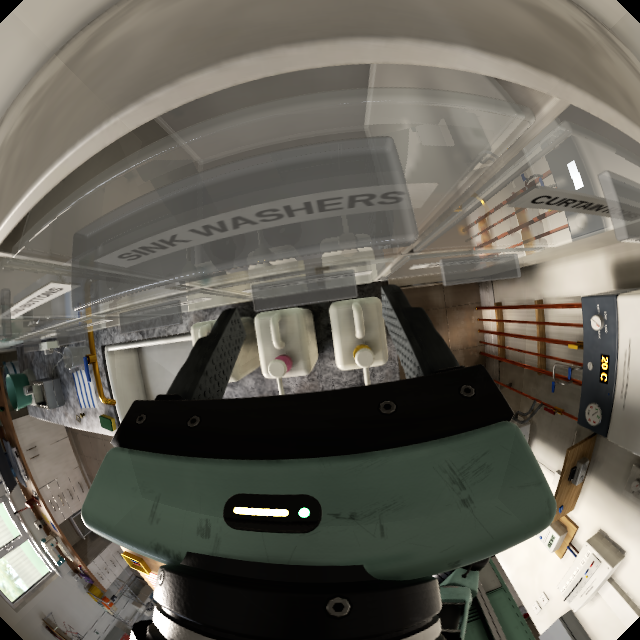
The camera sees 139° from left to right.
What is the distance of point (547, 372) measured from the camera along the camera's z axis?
0.90m

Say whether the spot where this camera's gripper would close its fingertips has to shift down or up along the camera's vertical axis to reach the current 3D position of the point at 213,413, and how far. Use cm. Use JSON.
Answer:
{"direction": "down", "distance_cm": 3.0}

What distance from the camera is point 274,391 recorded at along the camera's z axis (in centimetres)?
85.8

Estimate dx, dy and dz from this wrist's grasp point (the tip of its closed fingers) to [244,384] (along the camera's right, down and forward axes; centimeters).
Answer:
(-25.5, 22.8, 71.3)

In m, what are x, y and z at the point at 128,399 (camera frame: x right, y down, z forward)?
(-0.941, 0.391, 1.012)

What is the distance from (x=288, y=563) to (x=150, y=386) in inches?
57.33

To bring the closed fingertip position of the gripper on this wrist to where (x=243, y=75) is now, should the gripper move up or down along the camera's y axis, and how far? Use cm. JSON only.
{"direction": "up", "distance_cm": 1.9}

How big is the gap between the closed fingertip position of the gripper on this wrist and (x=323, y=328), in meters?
0.69

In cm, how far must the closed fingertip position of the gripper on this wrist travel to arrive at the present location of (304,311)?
50.8

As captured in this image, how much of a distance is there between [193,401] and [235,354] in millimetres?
71

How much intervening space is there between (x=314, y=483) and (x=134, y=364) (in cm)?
144.3

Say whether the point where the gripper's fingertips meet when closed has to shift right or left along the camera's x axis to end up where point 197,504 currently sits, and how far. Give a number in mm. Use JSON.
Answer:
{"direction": "left", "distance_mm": 19}

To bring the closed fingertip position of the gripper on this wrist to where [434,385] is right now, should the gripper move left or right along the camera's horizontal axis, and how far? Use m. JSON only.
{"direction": "right", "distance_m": 0.035}

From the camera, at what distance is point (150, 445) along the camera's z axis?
0.06 metres

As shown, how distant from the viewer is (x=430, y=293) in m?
1.64

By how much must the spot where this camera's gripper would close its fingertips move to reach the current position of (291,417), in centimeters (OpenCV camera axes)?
(-0.1, 2.9, -9.3)

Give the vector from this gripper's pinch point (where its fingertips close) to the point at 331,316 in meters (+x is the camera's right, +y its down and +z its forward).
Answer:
(0.033, -0.003, 0.473)

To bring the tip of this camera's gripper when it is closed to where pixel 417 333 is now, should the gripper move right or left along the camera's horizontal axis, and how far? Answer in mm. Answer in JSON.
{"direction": "right", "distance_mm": 45}

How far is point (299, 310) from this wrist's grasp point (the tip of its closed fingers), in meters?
0.48

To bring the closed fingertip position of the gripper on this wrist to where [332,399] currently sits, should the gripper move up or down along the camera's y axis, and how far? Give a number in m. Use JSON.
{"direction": "down", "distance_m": 0.025}
